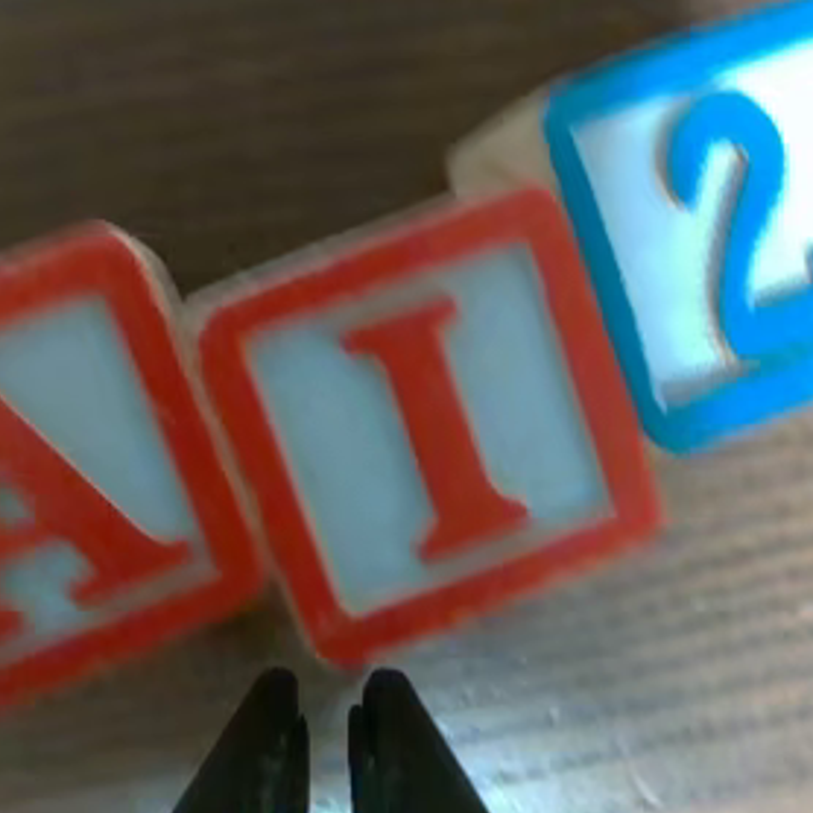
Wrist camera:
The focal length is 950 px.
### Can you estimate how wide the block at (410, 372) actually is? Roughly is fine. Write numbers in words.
three centimetres

